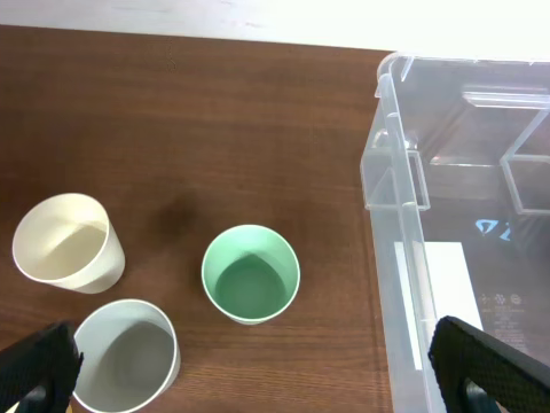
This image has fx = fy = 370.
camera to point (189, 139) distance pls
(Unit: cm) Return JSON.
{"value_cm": 44.6}
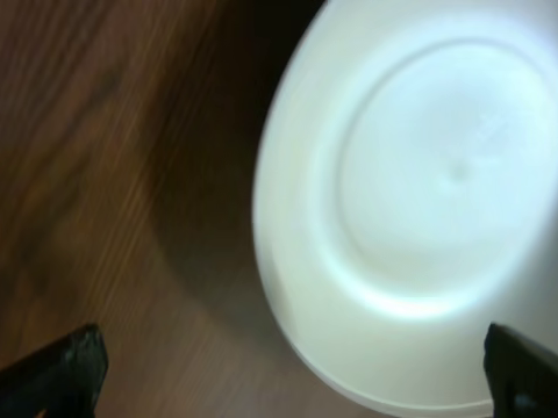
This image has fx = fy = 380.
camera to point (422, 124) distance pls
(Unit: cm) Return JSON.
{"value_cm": 16.8}
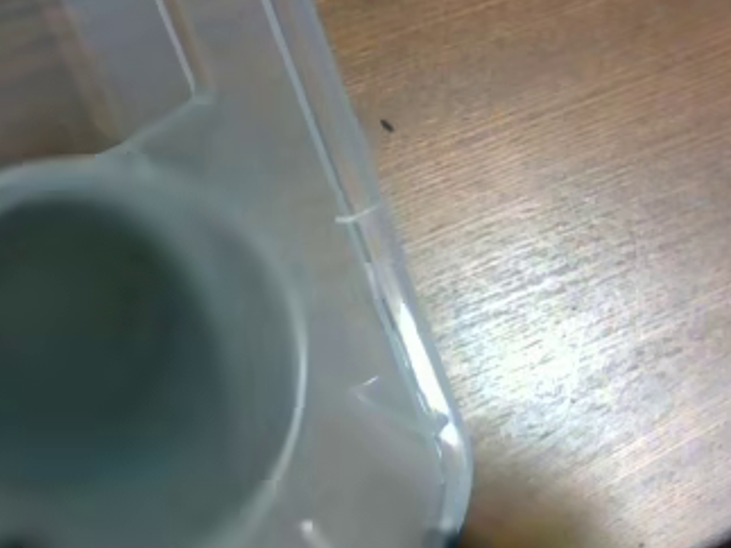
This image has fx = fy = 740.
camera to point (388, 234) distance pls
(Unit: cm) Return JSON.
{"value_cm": 28.1}
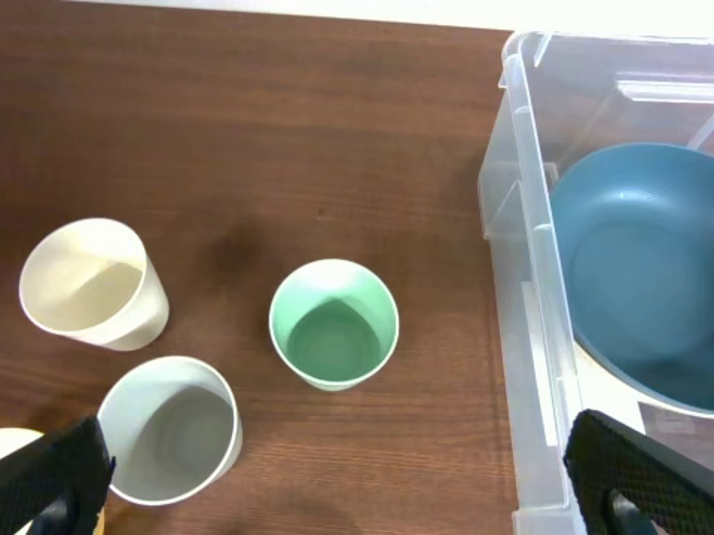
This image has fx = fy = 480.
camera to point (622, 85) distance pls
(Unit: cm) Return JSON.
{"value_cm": 34.7}
